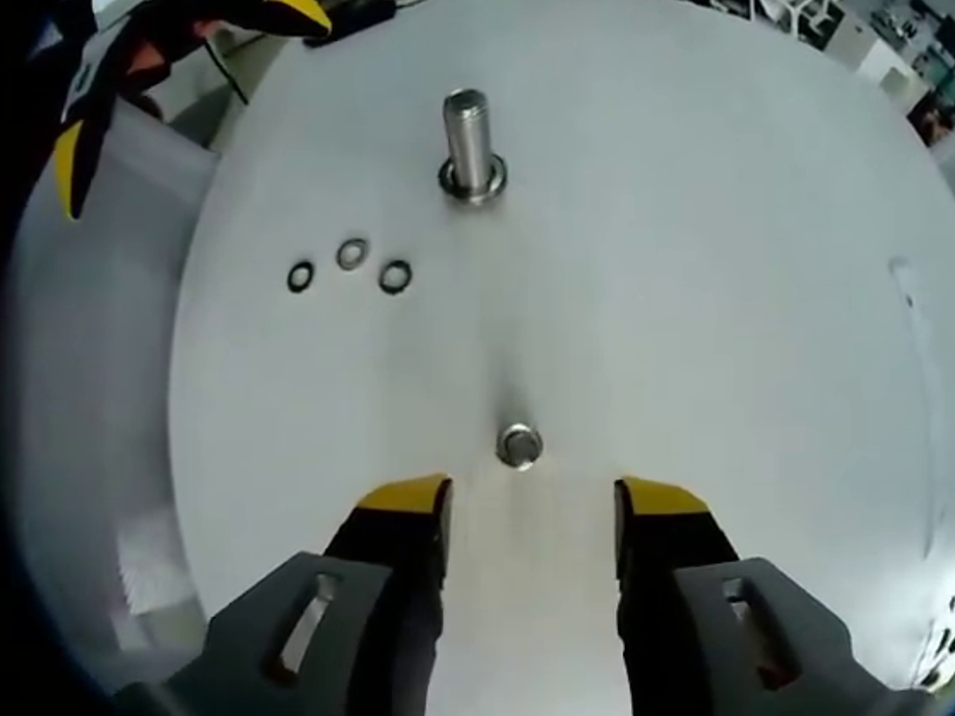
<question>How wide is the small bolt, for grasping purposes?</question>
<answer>0.8 in</answer>
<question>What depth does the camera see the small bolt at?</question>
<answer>6.0 in</answer>
